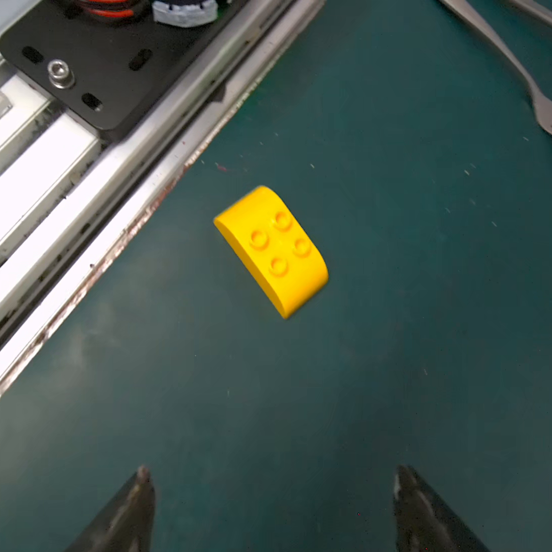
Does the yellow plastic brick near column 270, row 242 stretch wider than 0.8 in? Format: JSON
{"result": true}
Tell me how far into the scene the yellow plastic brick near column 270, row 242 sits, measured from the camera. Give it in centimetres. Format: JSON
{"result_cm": 18.5}
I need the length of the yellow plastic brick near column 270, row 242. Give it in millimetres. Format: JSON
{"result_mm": 63}
